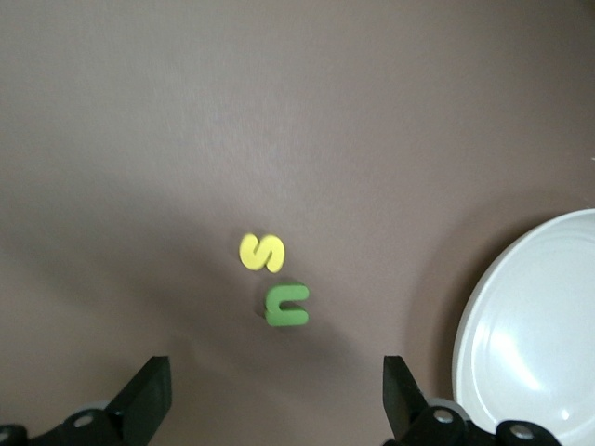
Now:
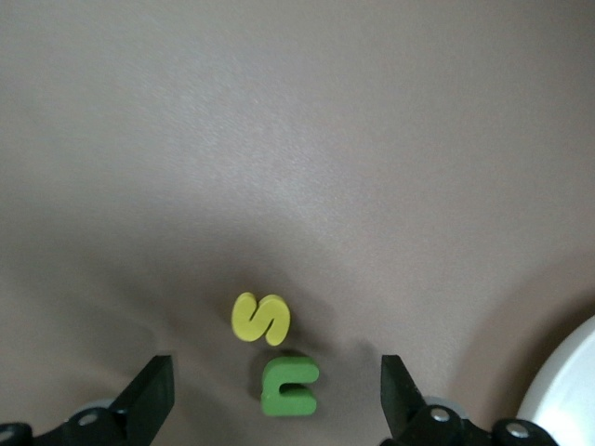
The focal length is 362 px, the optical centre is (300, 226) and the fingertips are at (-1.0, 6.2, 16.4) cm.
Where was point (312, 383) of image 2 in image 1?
[304, 300]
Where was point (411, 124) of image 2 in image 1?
[372, 96]
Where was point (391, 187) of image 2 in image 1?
[358, 146]
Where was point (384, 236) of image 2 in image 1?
[354, 185]
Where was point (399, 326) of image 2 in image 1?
[369, 255]
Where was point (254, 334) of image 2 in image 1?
[257, 263]
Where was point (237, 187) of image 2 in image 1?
[237, 150]
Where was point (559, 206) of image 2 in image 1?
[491, 157]
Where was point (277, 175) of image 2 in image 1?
[268, 139]
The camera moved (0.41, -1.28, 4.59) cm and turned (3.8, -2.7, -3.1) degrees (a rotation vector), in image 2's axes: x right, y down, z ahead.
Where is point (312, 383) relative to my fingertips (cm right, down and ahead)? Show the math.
Same point in image 1: (304, 300)
Lens distortion: small
Corrected for the turn = (304, 300) rotated by (-3.8, 2.7, 3.1) degrees = (317, 326)
Parallax in y = 326 - 383 = -57 px
Pixels from centre = 326 - 226 = 100 px
Depth = (focal length × move down - pixels from centre × move ahead) / parallax = (362 × (-1.28) - 100 × 4.59) / (-57) = (-463.36 - 459) / (-57) = -922.36 / (-57) = 16.2 cm
Right of the camera = (x - centre x) × depth / focal length = (312 - 300) × 16.2 / 362 = 0.5 cm
Down from the camera = (y - centre y) × depth / focal length = (383 - 226) × 16.2 / 362 = 7.0 cm
Offset = (right, down, depth) - fingertips = (0.5, 7.0, 16.2) - (-1.0, 6.2, 16.4) = (1.5, 0.8, -0.2) cm
If I closed now, would that point be between the fingertips? yes
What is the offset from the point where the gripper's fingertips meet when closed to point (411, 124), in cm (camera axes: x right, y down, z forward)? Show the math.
Same point in image 1: (372, 96)
Lens distortion: small
Corrected for the turn = (372, 96) rotated by (-3.8, 2.7, 3.1) degrees = (394, 126)
Parallax in x = 394 - 411 = -17 px
Pixels from centre = 394 - 300 = 94 px
Depth = (focal length × move right - pixels from centre × move ahead) / parallax = (362 × 0.41 - 94 × 4.59) / (-17) = (148.42 - 431.46) / (-17) = -283.04 / (-17) = 16.6 cm
Right of the camera = (x - centre x) × depth / focal length = (411 - 300) × 16.6 / 362 = 5.1 cm
Down from the camera = (y - centre y) × depth / focal length = (124 - 226) × 16.6 / 362 = -4.7 cm
Offset = (right, down, depth) - fingertips = (5.1, -4.7, 16.6) - (-1.0, 6.2, 16.4) = (6.1, -10.9, 0.2) cm
If I closed now, would that point be between the fingertips? no
